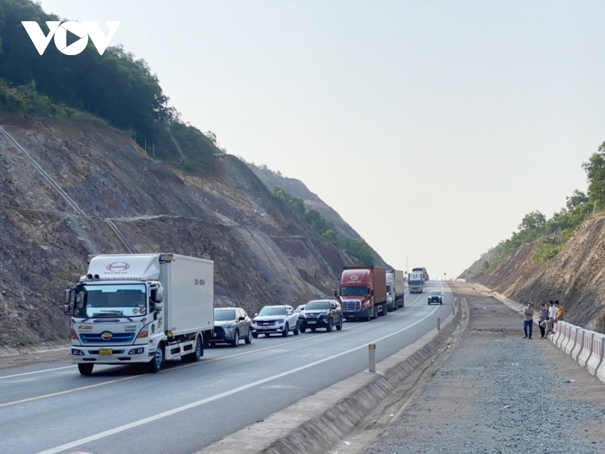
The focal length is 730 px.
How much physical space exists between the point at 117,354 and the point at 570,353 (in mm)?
14558

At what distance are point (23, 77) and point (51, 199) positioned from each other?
24536mm

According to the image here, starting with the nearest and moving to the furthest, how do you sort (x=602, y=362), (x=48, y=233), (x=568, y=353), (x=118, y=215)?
(x=602, y=362) < (x=568, y=353) < (x=48, y=233) < (x=118, y=215)

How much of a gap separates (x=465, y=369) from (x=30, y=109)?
47.0m

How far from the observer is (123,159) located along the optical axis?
6319 centimetres

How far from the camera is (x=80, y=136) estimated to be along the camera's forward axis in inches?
2377

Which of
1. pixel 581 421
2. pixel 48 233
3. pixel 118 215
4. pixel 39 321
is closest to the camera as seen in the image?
pixel 581 421

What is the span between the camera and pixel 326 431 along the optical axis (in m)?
12.1

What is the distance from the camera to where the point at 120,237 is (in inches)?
1927

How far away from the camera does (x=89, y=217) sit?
47.0 metres

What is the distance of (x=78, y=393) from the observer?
1597 cm

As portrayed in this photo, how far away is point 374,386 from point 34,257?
80.4ft

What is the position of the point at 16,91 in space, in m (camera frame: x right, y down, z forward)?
(-23.52, -11.11, 60.06)

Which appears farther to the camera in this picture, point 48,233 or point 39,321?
point 48,233

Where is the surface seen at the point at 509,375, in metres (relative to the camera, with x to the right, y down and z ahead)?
(5.36, 3.84, 18.86)

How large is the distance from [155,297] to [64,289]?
61.9 ft

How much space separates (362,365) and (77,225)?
27.0 metres

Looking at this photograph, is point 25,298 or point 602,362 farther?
point 25,298

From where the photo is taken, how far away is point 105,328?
19141 mm

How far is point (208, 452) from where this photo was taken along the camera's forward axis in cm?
949

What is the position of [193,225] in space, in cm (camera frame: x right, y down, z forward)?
(-907, -13, 6097)

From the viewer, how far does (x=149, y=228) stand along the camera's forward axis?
181 feet

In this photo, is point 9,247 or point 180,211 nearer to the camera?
point 9,247
